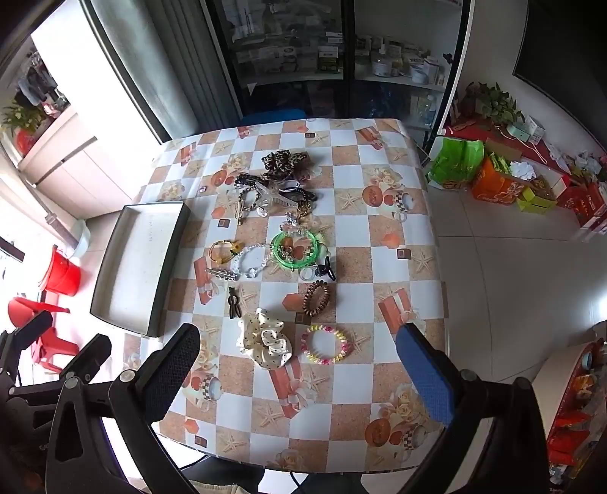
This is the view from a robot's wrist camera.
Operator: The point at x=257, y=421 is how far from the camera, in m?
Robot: The camera is 0.311 m from the point at x=257, y=421.
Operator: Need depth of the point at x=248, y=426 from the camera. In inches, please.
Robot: Around 12.1 in.
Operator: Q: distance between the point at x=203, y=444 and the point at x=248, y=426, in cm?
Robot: About 10.5 cm apart.
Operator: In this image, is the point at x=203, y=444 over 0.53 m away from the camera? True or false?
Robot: false
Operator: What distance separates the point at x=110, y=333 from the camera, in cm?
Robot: It's 39.1 cm away.
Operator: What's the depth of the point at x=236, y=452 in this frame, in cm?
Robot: The camera is 28.8 cm from the point at x=236, y=452.
